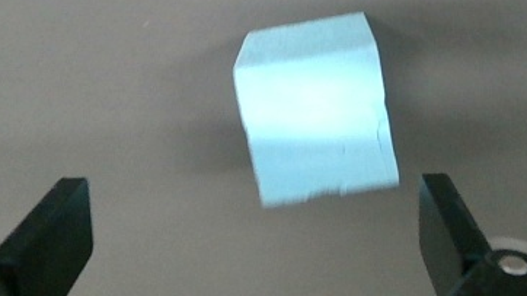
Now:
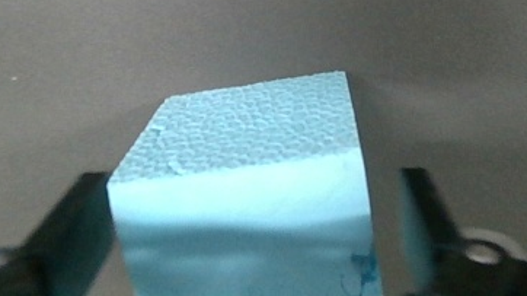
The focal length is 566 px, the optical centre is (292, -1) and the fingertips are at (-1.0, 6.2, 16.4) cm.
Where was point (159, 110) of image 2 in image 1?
[249, 39]
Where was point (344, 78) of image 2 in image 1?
[363, 15]
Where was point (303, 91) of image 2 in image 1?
[338, 24]
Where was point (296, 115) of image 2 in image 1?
[335, 35]
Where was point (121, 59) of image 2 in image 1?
[217, 10]
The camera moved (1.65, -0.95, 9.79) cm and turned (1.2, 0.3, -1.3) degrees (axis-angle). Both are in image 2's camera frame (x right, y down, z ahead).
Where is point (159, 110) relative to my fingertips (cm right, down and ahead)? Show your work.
Match in image 1: (249, 39)
Lens distortion: small
Without the rotation = (249, 39) rotated by (-1.2, -0.3, 1.3) degrees = (245, 50)
Parallax in x = 245 - 159 = 86 px
Pixels from centre = 245 - 292 = -47 px
Depth = (focal length · move right - pixels from centre · move ahead) / parallax = (566 · 1.65 - (-47) · 9.79) / 86 = (933.9 - (-460.13)) / 86 = 1394.03 / 86 = 16.2 cm
Right of the camera = (x - centre x) · depth / focal length = (159 - 292) · 16.2 / 566 = -3.8 cm
Down from the camera = (y - centre y) · depth / focal length = (110 - (-1)) · 16.2 / 566 = 3.2 cm
Offset = (right, down, depth) - fingertips = (-3.8, 3.2, 16.2) - (-1.0, 6.2, 16.4) = (-2.8, -3.0, -0.2) cm
Between the fingers? no
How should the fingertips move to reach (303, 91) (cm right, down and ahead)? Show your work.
Match in image 1: (338, 24)
Lens distortion: small
Without the rotation = (338, 24) rotated by (-1.2, -0.3, 1.3) degrees = (334, 37)
Parallax in y = 37 - 91 = -54 px
Pixels from centre = 37 - (-1) = 38 px
Depth = (focal length · move down - pixels from centre · move ahead) / parallax = (566 · (-0.95) - 38 · 9.79) / (-54) = (-537.7 - 372.02) / (-54) = -909.72 / (-54) = 16.8 cm
Right of the camera = (x - centre x) · depth / focal length = (303 - 292) · 16.8 / 566 = 0.3 cm
Down from the camera = (y - centre y) · depth / focal length = (91 - (-1)) · 16.8 / 566 = 2.7 cm
Offset = (right, down, depth) - fingertips = (0.3, 2.7, 16.8) - (-1.0, 6.2, 16.4) = (1.3, -3.5, 0.4) cm
Between the fingers? no
